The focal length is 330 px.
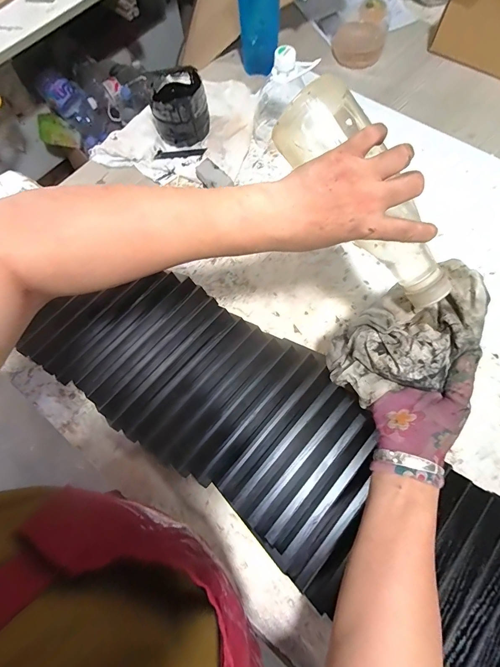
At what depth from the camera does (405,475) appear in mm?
305

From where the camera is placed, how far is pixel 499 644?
1.064ft

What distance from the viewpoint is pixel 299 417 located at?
0.405 m

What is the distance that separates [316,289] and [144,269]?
337 millimetres

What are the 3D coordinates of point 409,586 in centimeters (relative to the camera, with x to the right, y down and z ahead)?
(12.7, 20.2, 26.3)

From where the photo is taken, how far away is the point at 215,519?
422 mm

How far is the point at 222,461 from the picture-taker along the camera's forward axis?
38.8cm

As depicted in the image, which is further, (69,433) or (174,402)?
(69,433)

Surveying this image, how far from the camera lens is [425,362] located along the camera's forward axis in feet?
1.065

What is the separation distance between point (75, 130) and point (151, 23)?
2.030ft

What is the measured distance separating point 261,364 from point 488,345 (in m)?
0.350

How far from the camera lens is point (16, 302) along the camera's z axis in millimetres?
220

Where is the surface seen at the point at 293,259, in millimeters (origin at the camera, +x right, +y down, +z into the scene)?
(74, -126, 558)

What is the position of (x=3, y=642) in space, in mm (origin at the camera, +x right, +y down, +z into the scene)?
(-114, 142, 152)

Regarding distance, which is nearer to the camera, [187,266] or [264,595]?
[264,595]

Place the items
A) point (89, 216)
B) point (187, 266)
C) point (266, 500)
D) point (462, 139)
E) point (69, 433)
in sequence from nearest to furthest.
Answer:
point (89, 216) → point (266, 500) → point (69, 433) → point (187, 266) → point (462, 139)

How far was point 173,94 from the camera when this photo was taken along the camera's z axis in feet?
2.040

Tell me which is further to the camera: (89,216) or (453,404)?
(453,404)

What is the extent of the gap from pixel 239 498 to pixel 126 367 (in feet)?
0.706

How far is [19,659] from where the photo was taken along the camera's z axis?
150 mm

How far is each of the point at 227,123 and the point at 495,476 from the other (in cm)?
73.0

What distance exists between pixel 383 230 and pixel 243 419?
0.261 metres

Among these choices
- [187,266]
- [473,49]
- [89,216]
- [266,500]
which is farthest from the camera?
[473,49]
